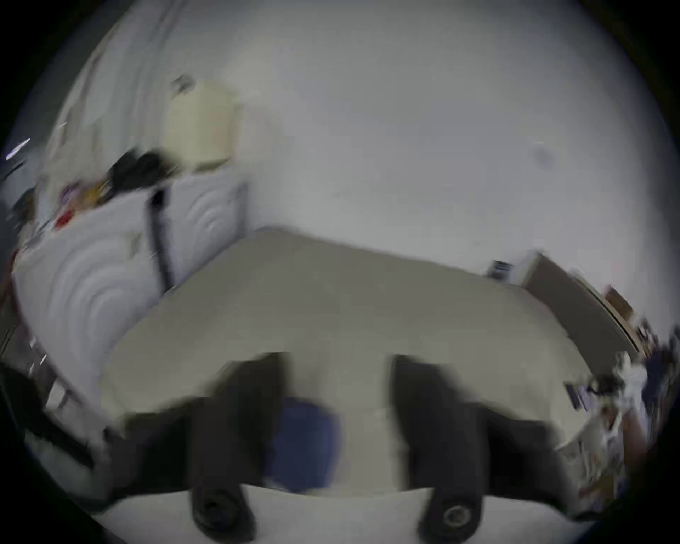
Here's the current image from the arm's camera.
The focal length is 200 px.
estimated depth of the point at (454, 228) (millimetres)	1138
the point at (466, 284) to the point at (220, 213) straight line (millimetres)	1478
the point at (220, 213) distance from lens (millimetres)	970
distance camera to the point at (374, 170) (millimetres)	1034
the point at (466, 284) observed depth (millimetres)	1041
nearer item, the point at (446, 346) vs the point at (219, 222)	point at (446, 346)
the point at (451, 340) camera distance (millimetres)	614
